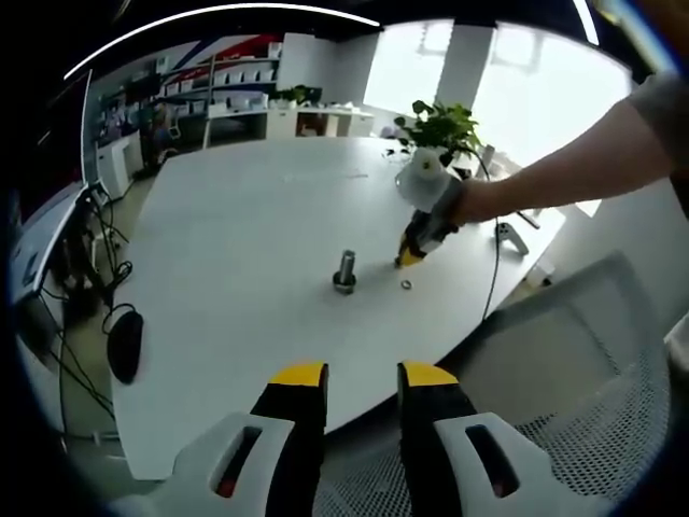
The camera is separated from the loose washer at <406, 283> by 39.3 centimetres.
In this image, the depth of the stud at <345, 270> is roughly 32.8 centimetres.
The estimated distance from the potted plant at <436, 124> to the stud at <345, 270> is 88.1 centimetres.
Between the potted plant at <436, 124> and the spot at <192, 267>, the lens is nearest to the spot at <192, 267>.
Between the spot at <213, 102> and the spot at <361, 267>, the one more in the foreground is the spot at <361, 267>.
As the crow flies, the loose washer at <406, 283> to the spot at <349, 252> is 13.1 centimetres.
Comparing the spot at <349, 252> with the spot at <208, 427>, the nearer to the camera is the spot at <208, 427>.
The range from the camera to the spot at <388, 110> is 343.8 centimetres.
